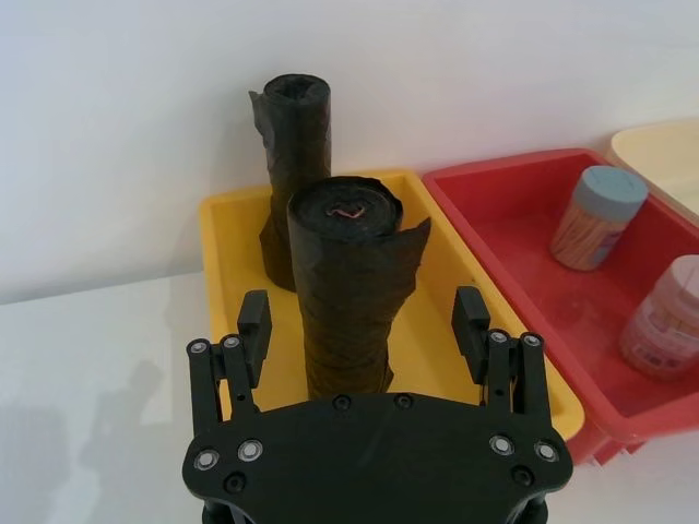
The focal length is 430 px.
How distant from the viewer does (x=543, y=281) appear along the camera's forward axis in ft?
1.288

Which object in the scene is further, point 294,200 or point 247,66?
point 247,66

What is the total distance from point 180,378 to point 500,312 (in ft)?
0.743

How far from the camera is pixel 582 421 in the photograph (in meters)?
0.218

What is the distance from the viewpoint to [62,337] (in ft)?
1.066

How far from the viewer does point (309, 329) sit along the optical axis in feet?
0.738

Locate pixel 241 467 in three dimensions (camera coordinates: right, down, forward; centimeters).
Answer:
(-2.5, 4.7, 9.9)

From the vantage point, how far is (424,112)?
1.166 ft

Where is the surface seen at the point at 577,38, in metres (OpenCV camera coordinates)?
(0.182, -0.179, 0.339)

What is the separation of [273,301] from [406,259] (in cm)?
20.4

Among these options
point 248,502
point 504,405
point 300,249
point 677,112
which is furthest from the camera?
point 677,112

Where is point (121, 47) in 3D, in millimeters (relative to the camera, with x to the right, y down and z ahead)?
(-141, -134, 264)

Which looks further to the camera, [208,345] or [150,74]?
[150,74]

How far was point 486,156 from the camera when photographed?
1.343ft

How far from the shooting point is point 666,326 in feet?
0.961

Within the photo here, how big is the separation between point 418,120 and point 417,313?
16.1cm

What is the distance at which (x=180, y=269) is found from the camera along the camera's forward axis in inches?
15.63

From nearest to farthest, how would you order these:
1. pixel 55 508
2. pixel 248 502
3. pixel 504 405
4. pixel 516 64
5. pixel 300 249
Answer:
pixel 248 502
pixel 504 405
pixel 300 249
pixel 55 508
pixel 516 64

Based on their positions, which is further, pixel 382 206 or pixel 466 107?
pixel 466 107

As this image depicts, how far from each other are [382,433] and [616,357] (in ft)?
1.011

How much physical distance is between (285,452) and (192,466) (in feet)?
0.072

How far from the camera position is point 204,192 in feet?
1.166

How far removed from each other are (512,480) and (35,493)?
28.1cm
